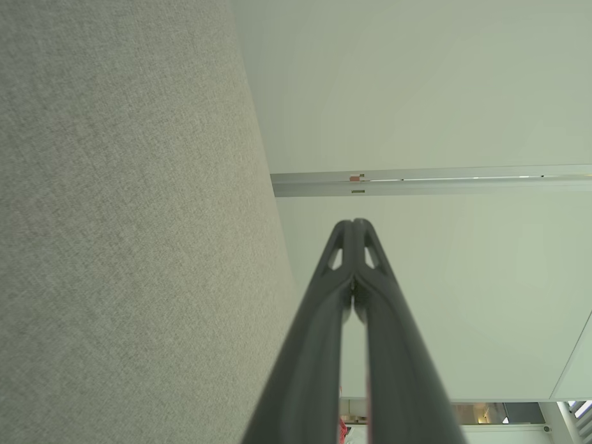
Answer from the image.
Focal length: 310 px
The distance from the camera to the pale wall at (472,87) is 0.591 m.
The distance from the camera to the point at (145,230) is 0.221 m.
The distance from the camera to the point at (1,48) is 0.138 m.
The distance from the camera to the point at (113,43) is 0.193 m.
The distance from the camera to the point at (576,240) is 0.692 m.
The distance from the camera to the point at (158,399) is 0.235 m.
